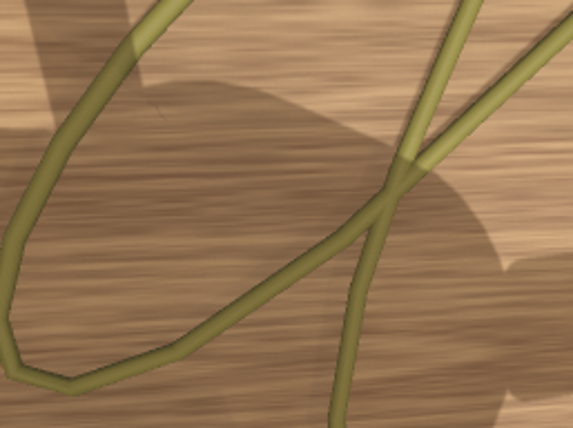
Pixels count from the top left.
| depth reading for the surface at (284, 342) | 15.7 centimetres |
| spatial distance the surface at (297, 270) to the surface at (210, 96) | 3.6 centimetres |
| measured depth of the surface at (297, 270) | 15.1 centimetres |
